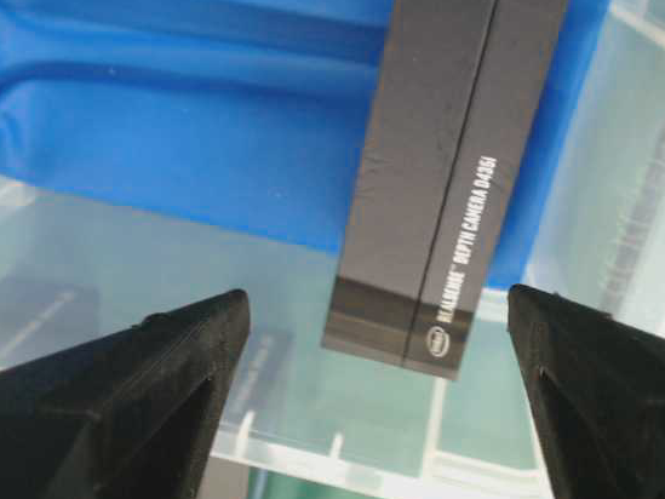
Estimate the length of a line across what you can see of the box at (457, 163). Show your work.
Physical size: about 5.1 cm
Edges: (365, 140), (516, 178)
Apparent size = sqrt((516 - 365)^2 + (178 - 140)^2) = 156 px
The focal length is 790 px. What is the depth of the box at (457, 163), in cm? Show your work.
Depth = focal length * physical size / apparent size = 790 * 5.1 / 156 = 25.8 cm
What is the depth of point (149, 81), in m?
0.350
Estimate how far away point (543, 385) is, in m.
0.139
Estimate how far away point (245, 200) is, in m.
0.365
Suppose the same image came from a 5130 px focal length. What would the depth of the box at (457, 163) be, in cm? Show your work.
Depth = focal length * physical size / apparent size = 5130 * 5.1 / 156 = 167.7 cm
